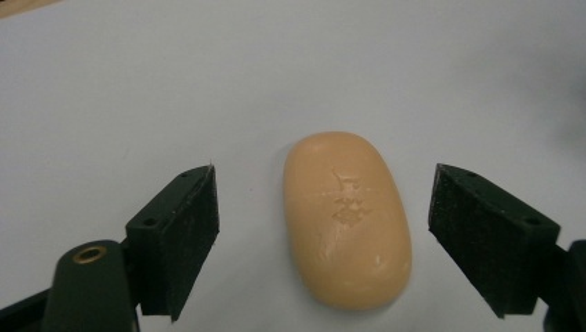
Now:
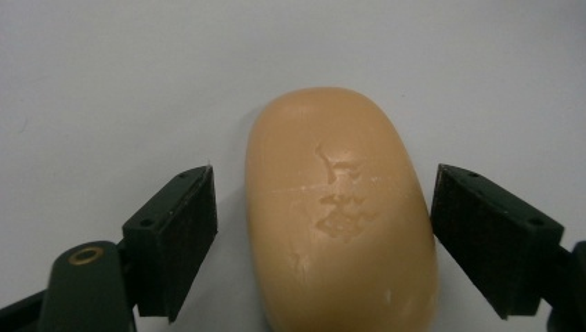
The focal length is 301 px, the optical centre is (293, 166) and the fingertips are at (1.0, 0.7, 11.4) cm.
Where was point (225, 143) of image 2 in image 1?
[265, 169]
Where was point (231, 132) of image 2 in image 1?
[268, 162]
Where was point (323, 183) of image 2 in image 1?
[336, 191]
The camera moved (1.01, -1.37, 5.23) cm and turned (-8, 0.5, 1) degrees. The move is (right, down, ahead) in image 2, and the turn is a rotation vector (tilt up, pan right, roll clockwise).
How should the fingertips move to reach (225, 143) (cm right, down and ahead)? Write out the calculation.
Match in image 1: (265, 169)
Lens distortion: small
With the camera's turn undone = (265, 169) rotated by (8, -0.5, -1) degrees = (262, 127)
Disparity in x = 262 - 225 = 37 px
Pixels from centre = 262 - 293 = -31 px
Depth = (focal length * move right - pixels from centre * move ahead) / disparity = (301 * 1.01 - (-31) * 5.23) / 37 = (304.01 - (-162.13)) / 37 = 466.14 / 37 = 12.6 cm
Right of the camera = (x - centre x) * depth / focal length = (225 - 293) * 12.6 / 301 = -2.8 cm
Down from the camera = (y - centre y) * depth / focal length = (143 - 166) * 12.6 / 301 = -1.0 cm
From the fingertips = (right, down, depth) - fingertips = (-2.8, -1.0, 12.6) - (1.0, 0.7, 11.4) = (-3.8, -1.7, 1.2) cm
Between the fingers? no
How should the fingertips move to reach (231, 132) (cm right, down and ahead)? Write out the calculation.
Match in image 1: (268, 162)
Lens distortion: small
With the camera's turn undone = (268, 162) rotated by (8, -0.5, -1) degrees = (265, 120)
Disparity in x = 265 - 231 = 34 px
Pixels from centre = 265 - 293 = -28 px
Depth = (focal length * move right - pixels from centre * move ahead) / disparity = (301 * 1.01 - (-28) * 5.23) / 34 = (304.01 - (-146.44)) / 34 = 450.45 / 34 = 13.2 cm
Right of the camera = (x - centre x) * depth / focal length = (231 - 293) * 13.2 / 301 = -2.7 cm
Down from the camera = (y - centre y) * depth / focal length = (132 - 166) * 13.2 / 301 = -1.5 cm
From the fingertips = (right, down, depth) - fingertips = (-2.7, -1.5, 13.2) - (1.0, 0.7, 11.4) = (-3.7, -2.2, 1.8) cm
Between the fingers? no
